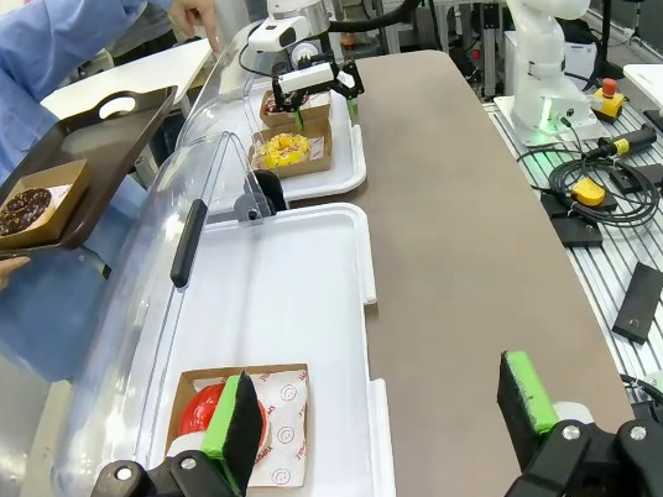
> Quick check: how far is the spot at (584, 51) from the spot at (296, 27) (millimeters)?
roughly 1959 mm
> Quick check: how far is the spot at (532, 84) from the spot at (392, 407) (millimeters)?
roughly 788 mm
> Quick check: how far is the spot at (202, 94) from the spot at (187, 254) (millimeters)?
roughly 379 mm
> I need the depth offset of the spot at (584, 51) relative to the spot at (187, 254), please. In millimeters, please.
roughly 1513 mm
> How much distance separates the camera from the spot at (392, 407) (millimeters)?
roughly 426 mm
